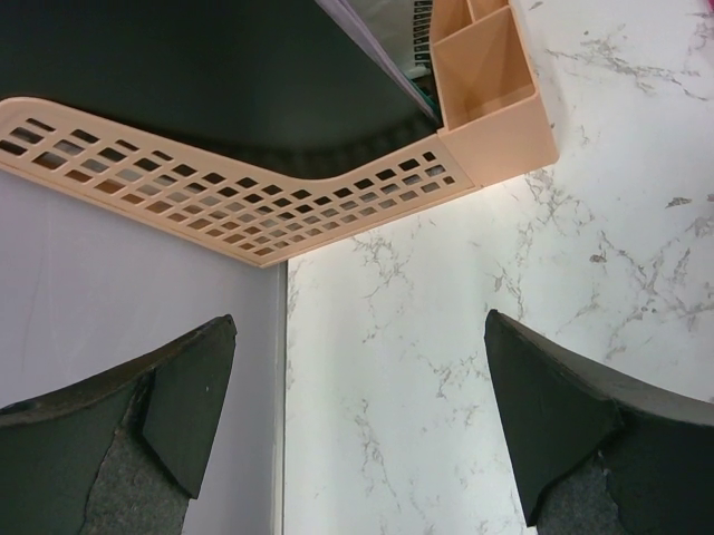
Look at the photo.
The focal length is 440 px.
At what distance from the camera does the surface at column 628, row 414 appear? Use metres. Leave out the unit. 0.069
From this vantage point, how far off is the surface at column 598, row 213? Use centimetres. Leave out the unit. 32.1
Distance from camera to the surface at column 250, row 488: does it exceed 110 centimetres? no
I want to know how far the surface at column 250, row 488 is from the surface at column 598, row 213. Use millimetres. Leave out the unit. 403
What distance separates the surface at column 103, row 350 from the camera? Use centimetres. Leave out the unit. 33.8
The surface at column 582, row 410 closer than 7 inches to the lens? yes
